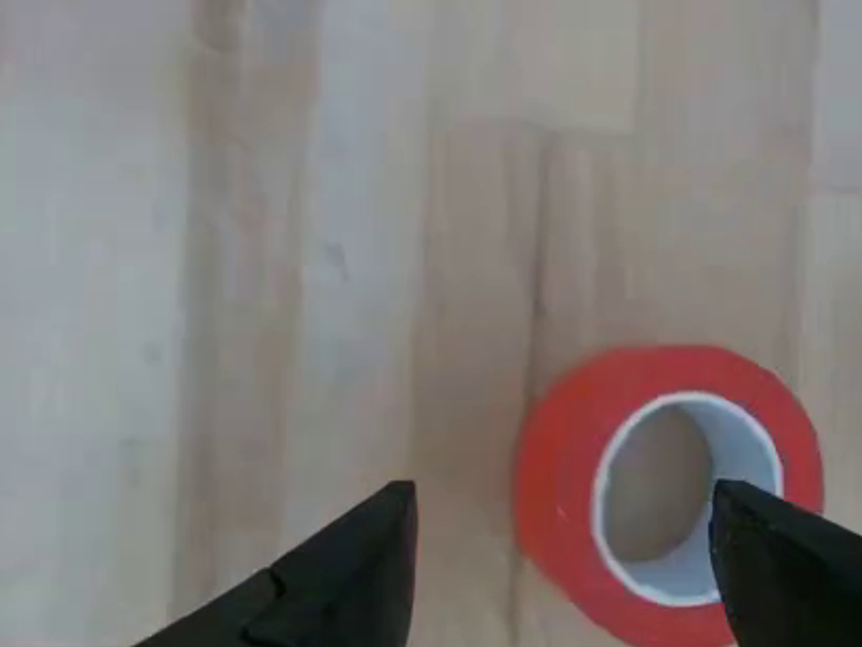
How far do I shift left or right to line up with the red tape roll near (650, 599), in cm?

right: 2.0 centimeters

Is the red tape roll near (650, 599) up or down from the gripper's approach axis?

down

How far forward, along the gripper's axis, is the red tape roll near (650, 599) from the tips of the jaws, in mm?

around 13 millimeters

